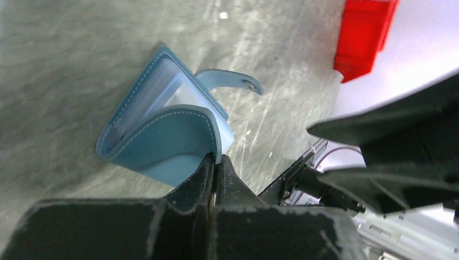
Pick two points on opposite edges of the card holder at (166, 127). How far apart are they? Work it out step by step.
Real size ≈ 9.3 cm
Edge pixels: (144, 174), (208, 70)
Size in the image = √((208 - 144)² + (174 - 70)²) = 122 px
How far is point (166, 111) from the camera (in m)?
0.130
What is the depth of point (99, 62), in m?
0.121
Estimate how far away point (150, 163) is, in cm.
14.8
